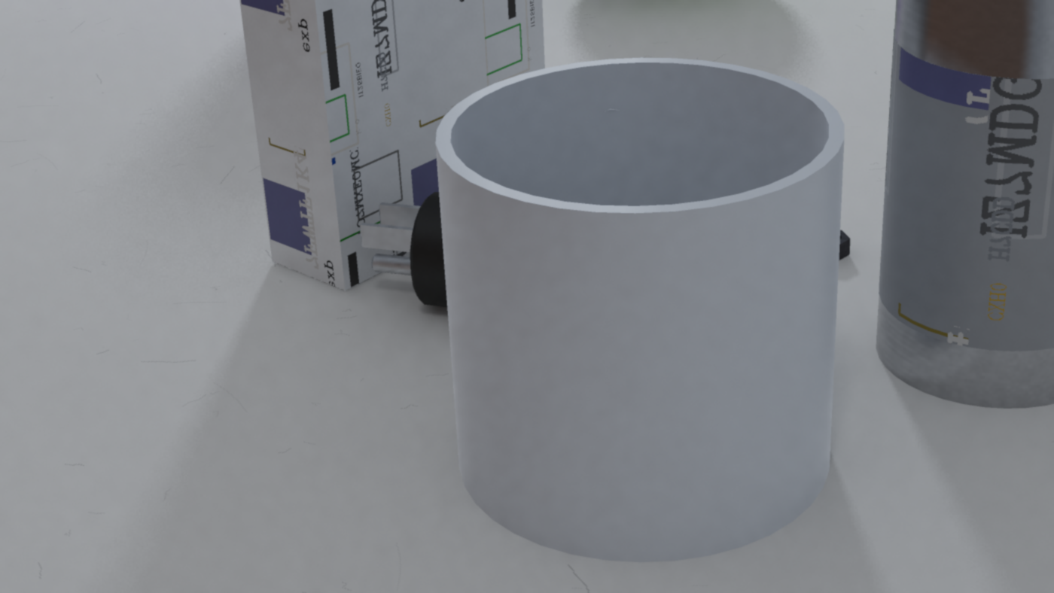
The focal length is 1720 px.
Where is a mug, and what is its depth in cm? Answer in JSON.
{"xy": [645, 313], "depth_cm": 32.0}
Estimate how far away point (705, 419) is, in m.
0.332
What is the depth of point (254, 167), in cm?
53.5
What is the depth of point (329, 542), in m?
0.357
